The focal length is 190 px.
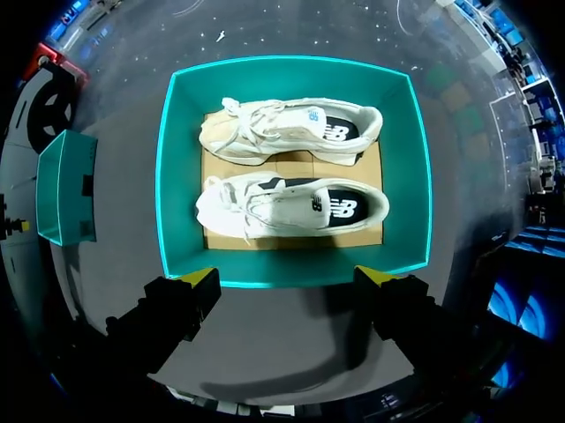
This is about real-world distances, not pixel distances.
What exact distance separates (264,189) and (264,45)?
0.378 metres

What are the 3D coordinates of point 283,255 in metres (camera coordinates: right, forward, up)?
(-0.001, 0.304, -0.086)

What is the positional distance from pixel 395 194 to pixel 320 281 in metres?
0.210

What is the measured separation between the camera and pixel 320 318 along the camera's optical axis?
0.346 metres

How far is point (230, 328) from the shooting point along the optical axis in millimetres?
342

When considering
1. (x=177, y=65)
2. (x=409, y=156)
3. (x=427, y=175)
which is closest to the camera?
(x=427, y=175)

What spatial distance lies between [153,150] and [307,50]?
43.0 cm

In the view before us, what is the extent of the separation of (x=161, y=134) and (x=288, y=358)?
527 millimetres

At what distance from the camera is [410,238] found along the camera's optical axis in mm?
247

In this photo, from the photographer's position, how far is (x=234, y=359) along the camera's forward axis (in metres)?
0.343

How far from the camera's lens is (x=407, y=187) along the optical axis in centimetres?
25.5

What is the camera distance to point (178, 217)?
24.1cm

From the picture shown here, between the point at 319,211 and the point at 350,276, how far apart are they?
0.296ft

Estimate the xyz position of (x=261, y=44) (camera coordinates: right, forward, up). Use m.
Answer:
(-0.056, 0.335, 0.393)

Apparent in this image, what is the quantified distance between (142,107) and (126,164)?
150mm

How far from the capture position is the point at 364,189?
0.240 meters

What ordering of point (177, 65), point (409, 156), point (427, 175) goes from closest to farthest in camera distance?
point (427, 175) < point (409, 156) < point (177, 65)

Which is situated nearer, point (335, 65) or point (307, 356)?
point (335, 65)

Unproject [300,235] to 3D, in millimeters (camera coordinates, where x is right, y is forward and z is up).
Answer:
(23, 258, -45)

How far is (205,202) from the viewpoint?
26.9 centimetres

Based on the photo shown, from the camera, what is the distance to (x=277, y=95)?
0.948 ft

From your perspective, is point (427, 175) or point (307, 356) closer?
point (427, 175)
